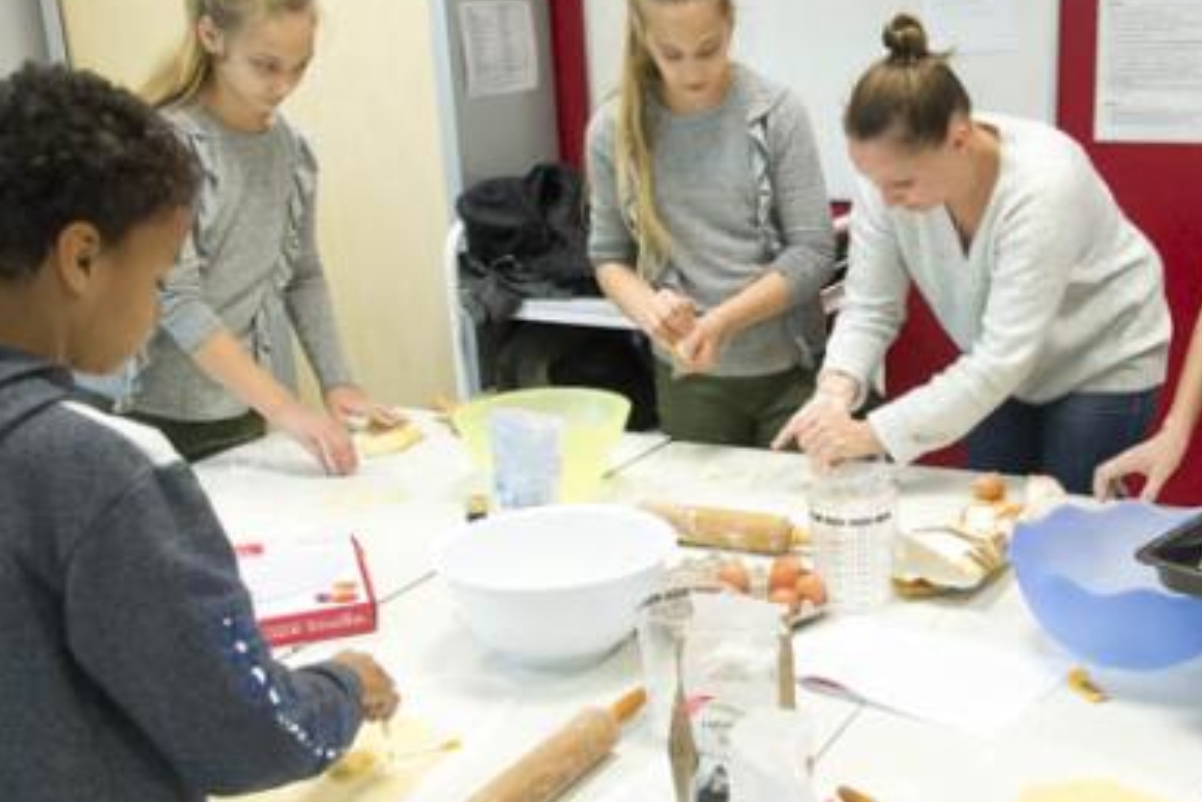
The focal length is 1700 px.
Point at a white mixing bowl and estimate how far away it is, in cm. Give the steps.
Location: (554, 579)
Opposite edges: (451, 595), (666, 564)
Apparent span = sqrt((666 - 451)**2 + (595 - 564)**2) = 217 px
Actual span ~ 25.0 cm
Depth = focal length * actual span / apparent span = 1700 * 25.0 / 217 = 195.9 cm
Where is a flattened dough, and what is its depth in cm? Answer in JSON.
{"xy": [349, 784], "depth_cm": 170.6}
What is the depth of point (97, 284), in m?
1.470
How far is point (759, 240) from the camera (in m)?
2.979
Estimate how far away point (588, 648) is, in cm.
190.8
